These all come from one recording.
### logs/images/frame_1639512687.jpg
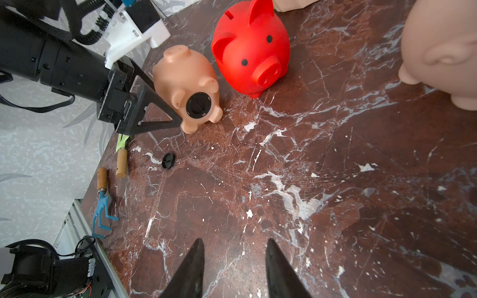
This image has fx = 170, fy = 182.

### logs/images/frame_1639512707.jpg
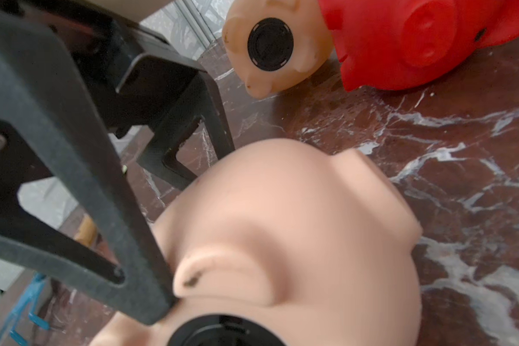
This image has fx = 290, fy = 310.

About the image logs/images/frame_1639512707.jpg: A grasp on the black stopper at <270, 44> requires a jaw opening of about 45 mm.
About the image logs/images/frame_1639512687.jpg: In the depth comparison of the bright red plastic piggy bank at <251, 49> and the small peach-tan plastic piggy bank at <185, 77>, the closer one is the bright red plastic piggy bank.
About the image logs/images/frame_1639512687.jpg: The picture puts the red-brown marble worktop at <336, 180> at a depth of 187 mm.
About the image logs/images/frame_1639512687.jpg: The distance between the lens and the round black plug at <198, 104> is 280 mm.
